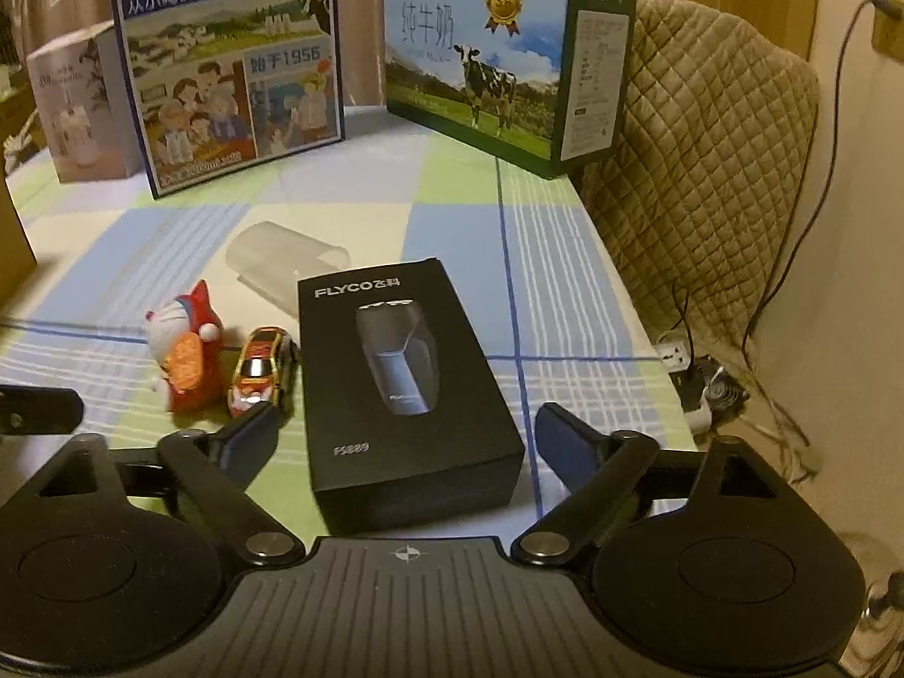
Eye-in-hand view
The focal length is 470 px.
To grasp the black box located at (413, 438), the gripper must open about 8 centimetres.
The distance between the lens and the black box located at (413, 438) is 17 centimetres.
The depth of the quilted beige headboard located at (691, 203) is 59 centimetres.
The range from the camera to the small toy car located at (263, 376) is 23 centimetres.
